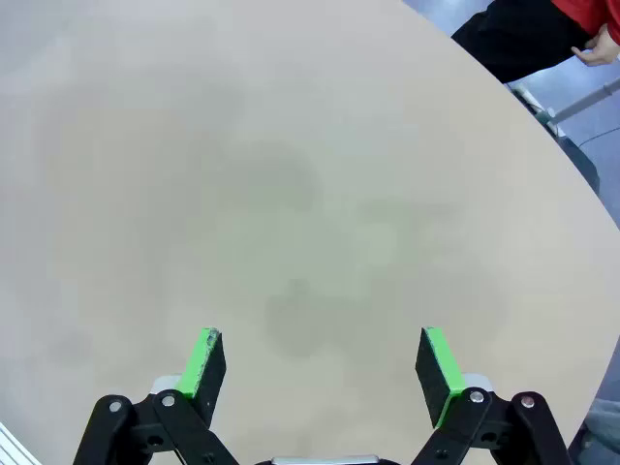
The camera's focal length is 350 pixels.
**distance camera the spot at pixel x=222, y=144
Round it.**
Its depth is about 27 centimeters.

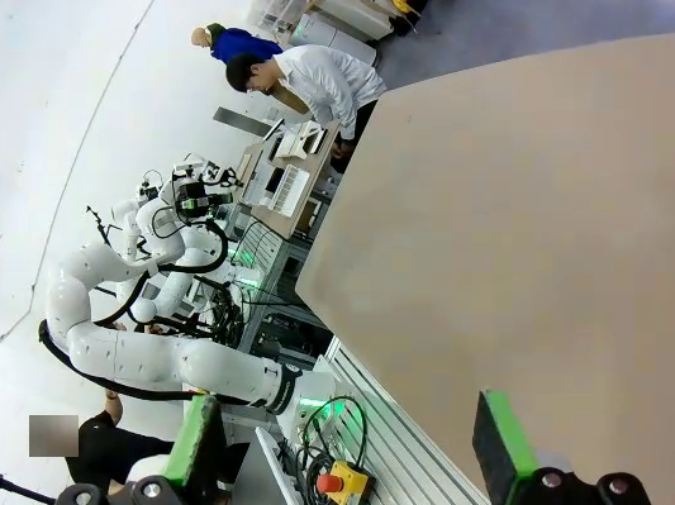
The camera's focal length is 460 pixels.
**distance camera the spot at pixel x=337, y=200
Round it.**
Its depth is about 121 centimeters.

